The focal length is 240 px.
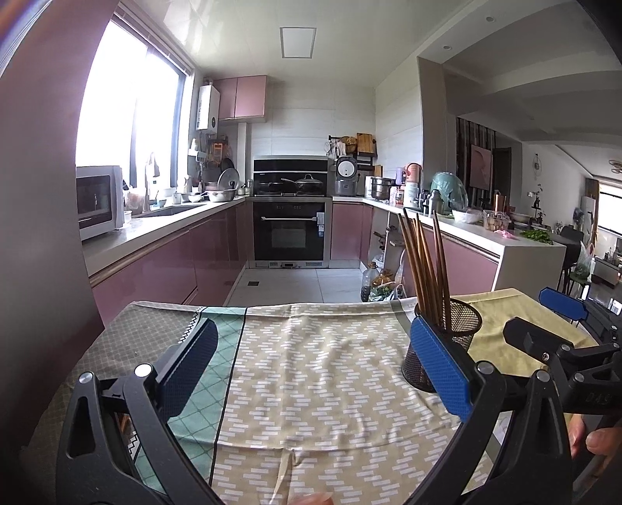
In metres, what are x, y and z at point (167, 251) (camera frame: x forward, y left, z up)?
(0.843, 0.590, -0.001)

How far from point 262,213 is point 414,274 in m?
2.311

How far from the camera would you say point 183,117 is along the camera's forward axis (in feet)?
6.210

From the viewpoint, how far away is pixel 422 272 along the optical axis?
0.273 meters

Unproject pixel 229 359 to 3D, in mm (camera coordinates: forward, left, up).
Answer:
(294, 117, -152)

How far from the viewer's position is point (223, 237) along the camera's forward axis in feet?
5.742

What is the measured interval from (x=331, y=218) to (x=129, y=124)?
211.8 cm

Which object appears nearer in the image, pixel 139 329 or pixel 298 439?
pixel 298 439

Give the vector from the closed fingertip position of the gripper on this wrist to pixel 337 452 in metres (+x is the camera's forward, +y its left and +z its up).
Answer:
(0.038, -0.023, -0.160)

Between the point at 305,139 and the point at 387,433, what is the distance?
9.965 feet

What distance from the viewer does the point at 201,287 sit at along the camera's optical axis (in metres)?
1.232

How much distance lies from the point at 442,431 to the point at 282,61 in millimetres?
2835

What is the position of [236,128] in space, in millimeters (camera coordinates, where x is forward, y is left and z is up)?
(2615, 967, 1529)

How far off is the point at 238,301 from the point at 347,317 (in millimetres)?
1665

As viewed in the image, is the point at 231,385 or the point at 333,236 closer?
the point at 231,385

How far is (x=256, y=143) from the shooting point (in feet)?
8.975

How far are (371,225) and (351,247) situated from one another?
415 millimetres

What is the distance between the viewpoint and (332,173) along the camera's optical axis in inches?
111.44

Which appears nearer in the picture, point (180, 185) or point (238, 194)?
point (180, 185)

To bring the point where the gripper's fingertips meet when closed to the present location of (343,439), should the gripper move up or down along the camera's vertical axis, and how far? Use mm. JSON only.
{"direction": "down", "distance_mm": 156}

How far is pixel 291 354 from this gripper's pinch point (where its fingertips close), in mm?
222

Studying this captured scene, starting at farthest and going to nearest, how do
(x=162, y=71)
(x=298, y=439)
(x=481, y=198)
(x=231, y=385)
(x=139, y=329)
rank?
(x=481, y=198) > (x=162, y=71) > (x=139, y=329) > (x=231, y=385) > (x=298, y=439)

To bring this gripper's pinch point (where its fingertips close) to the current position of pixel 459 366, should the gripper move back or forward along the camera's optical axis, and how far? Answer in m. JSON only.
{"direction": "back", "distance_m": 0.063}

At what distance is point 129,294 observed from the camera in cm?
56.1

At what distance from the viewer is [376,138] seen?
2.809 m

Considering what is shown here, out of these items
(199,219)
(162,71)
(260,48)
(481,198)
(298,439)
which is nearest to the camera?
(298,439)

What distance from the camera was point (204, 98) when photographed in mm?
1983
